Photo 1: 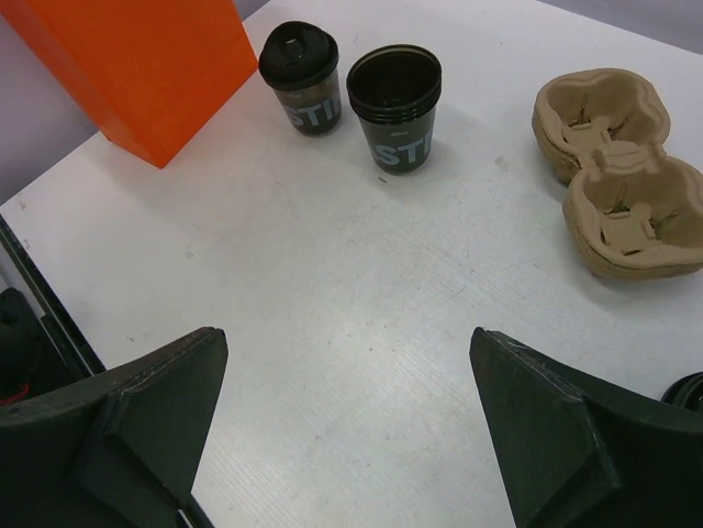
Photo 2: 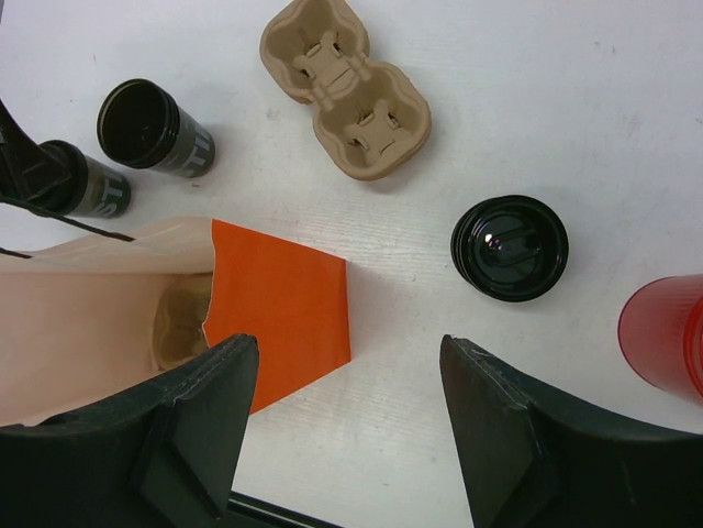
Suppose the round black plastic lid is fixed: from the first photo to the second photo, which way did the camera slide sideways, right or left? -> Left.
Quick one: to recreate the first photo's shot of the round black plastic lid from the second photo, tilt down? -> Yes.
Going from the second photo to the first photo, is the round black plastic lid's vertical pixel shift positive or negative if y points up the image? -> Positive.
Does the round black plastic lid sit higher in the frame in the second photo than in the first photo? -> No.
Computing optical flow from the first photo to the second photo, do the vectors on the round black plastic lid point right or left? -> Right.
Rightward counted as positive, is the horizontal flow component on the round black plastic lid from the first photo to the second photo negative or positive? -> Positive.
